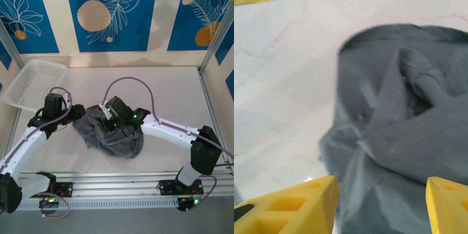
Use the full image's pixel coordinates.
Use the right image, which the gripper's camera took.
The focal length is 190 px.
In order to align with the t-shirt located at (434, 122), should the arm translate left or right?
For the t-shirt located at (434, 122), it's right.

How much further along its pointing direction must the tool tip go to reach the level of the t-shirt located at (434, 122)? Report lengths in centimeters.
Looks like 7.4 cm.

